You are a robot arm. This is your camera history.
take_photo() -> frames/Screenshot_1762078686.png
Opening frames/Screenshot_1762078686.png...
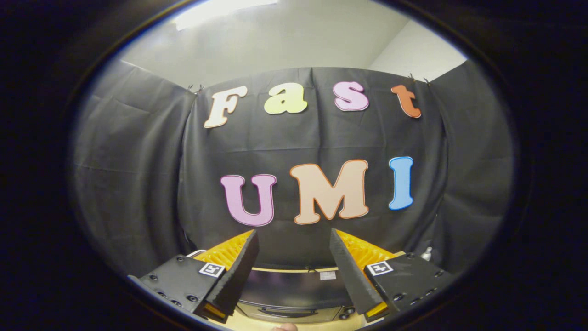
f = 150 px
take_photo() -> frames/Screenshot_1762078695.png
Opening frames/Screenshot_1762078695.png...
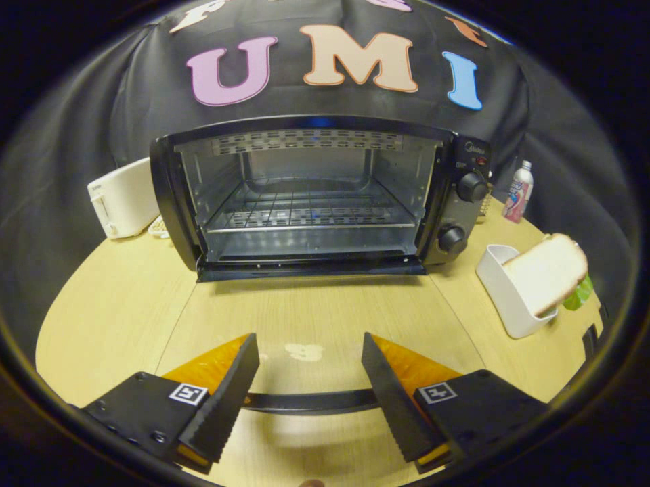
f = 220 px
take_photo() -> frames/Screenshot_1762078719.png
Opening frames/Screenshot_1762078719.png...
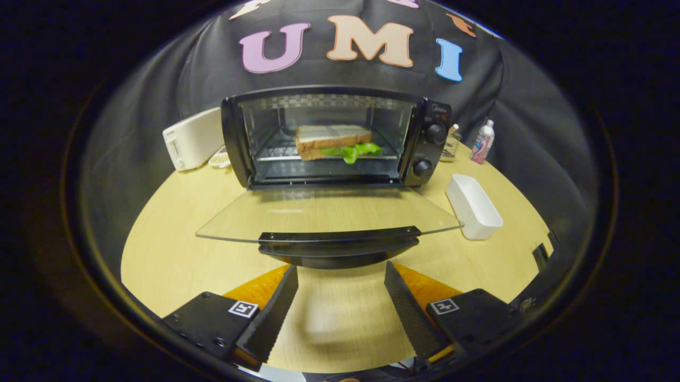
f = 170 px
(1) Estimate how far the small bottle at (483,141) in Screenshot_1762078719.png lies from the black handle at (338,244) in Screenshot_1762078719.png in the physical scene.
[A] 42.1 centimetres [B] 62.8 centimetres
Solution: [B] 62.8 centimetres
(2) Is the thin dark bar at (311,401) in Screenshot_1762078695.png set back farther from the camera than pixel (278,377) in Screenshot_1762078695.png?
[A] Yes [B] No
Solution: [B] No
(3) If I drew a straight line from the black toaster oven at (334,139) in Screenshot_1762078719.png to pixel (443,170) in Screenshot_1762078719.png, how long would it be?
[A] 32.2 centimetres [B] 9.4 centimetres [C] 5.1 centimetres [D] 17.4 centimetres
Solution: [A] 32.2 centimetres
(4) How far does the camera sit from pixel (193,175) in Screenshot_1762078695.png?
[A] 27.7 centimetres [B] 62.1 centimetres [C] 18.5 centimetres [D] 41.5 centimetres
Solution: [C] 18.5 centimetres
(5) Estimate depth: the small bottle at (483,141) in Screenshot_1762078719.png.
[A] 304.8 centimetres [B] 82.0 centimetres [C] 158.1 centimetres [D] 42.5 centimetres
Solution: [D] 42.5 centimetres
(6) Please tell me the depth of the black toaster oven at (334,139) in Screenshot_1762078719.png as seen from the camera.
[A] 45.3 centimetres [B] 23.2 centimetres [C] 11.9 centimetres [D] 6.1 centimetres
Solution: [B] 23.2 centimetres
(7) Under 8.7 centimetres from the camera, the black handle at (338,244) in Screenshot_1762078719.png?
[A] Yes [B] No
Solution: [B] No
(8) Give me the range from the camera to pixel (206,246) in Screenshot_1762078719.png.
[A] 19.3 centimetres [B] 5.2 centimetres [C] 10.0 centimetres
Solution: [A] 19.3 centimetres
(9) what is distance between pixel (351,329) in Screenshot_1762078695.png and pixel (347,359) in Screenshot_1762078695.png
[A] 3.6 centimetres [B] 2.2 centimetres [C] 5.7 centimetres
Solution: [A] 3.6 centimetres
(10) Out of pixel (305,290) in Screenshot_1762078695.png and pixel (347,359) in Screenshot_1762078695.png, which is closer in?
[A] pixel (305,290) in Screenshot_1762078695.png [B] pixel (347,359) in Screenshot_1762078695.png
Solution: [B] pixel (347,359) in Screenshot_1762078695.png
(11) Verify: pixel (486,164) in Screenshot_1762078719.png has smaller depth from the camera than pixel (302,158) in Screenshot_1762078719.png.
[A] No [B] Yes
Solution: [A] No
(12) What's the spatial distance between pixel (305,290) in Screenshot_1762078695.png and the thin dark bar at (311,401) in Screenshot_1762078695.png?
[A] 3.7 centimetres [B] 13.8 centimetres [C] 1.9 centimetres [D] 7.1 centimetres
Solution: [B] 13.8 centimetres
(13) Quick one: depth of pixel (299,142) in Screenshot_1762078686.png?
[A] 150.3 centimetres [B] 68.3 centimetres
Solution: [B] 68.3 centimetres
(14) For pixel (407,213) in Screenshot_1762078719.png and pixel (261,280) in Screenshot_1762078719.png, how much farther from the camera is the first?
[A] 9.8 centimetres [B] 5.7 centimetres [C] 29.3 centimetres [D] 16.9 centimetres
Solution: [D] 16.9 centimetres
